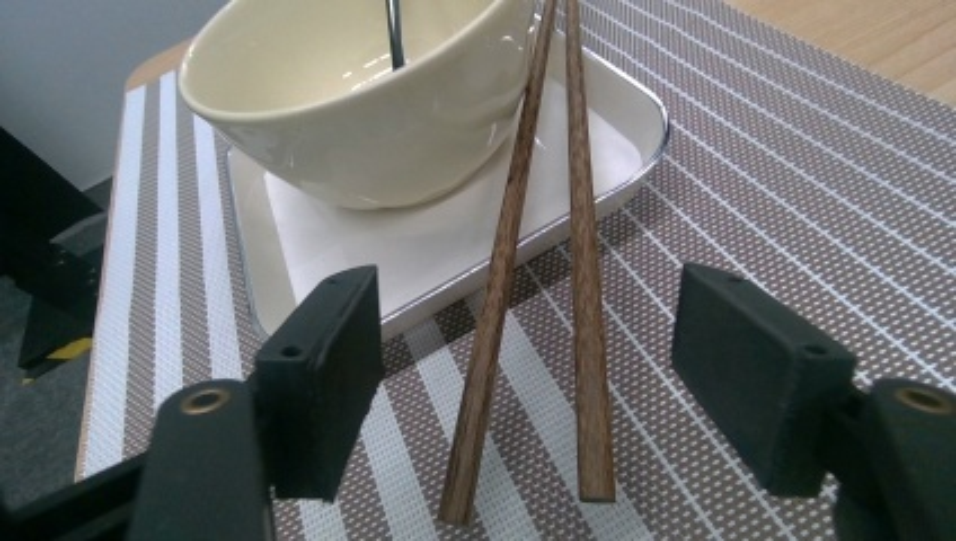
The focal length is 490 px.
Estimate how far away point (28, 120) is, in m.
1.152
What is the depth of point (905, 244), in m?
0.133
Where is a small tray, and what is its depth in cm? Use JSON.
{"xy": [307, 240], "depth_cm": 19.5}
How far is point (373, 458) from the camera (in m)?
0.138
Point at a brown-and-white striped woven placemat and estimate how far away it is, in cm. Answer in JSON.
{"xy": [799, 194], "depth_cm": 15.0}
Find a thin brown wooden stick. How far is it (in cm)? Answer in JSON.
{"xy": [515, 185], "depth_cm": 14.9}
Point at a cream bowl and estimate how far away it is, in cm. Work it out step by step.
Position in the image: (377, 136)
Edge pixels: (188, 104), (517, 104)
Span in the image = 517 − 188 = 329 px
Actual span ≈ 10.0 cm
Depth = focal length × actual span ÷ span in the image = 490 × 10.0 ÷ 329 = 14.9 cm
